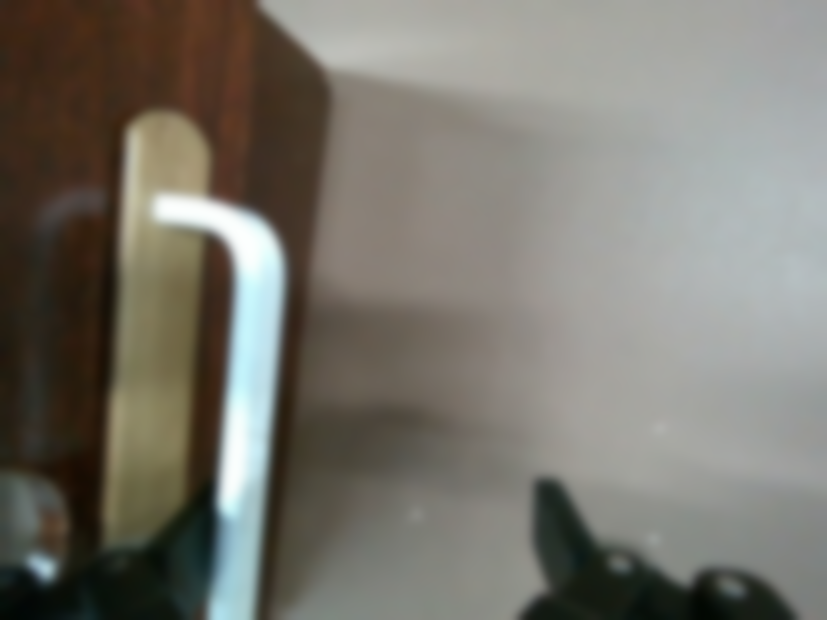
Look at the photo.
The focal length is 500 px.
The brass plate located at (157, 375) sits 84 millimeters from the gripper's fingertips.
